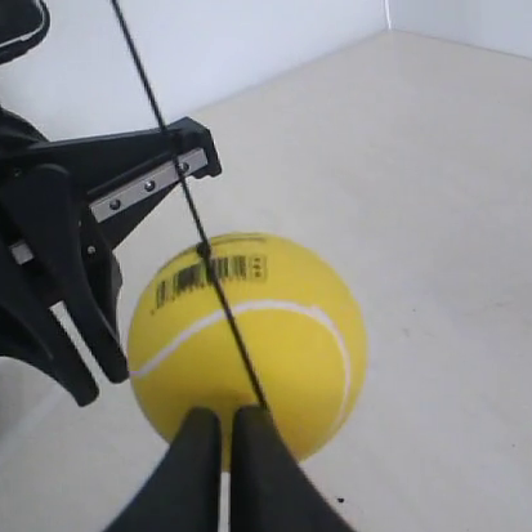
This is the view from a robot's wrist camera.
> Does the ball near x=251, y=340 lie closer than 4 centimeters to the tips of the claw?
yes
